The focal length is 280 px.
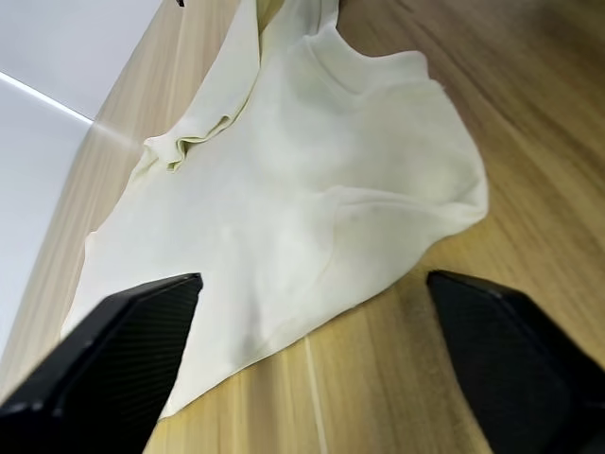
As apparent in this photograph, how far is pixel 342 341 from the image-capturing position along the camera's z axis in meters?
0.11

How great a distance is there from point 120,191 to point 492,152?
1.365 feet

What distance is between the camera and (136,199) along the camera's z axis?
31.6cm

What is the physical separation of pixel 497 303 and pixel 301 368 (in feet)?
0.27

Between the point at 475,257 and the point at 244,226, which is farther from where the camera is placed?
the point at 244,226

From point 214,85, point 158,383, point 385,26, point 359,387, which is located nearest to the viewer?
point 158,383

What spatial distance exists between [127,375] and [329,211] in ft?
0.31

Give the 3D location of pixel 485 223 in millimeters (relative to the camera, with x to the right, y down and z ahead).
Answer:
(58, -7, 93)

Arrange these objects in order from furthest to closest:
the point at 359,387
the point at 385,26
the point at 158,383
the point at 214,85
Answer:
the point at 214,85 > the point at 385,26 > the point at 359,387 > the point at 158,383

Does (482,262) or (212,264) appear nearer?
(482,262)

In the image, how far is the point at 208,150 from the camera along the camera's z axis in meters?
0.24

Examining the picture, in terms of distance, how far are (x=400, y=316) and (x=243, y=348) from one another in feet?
0.26

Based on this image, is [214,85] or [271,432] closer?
[271,432]

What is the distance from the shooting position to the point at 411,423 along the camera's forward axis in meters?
0.09

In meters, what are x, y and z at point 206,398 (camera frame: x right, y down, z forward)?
(-0.053, 0.081, 0.152)

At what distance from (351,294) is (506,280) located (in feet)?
0.17

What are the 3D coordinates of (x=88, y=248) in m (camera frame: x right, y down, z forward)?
(-0.273, 0.003, 0.358)

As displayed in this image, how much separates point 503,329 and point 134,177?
37.5 centimetres

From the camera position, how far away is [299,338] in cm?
12.4

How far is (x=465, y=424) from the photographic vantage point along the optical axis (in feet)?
0.27

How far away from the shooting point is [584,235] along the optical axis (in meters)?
0.08

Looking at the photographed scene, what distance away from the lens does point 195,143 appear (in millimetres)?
267

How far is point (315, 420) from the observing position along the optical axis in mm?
111
